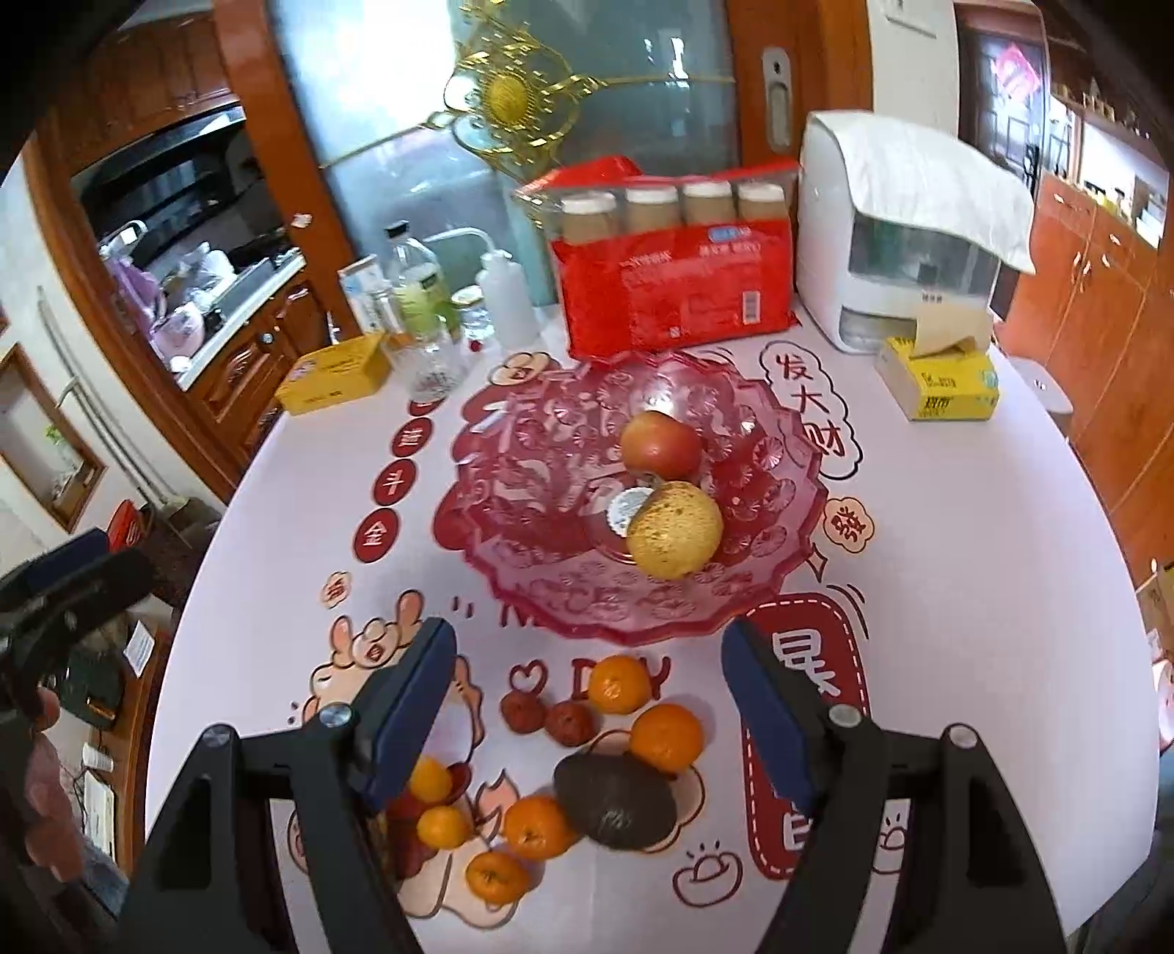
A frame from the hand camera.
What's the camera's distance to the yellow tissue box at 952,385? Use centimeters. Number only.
34.8

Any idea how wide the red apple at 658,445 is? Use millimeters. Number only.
67

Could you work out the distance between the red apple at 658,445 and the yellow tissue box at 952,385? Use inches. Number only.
13.4

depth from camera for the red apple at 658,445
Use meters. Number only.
0.345

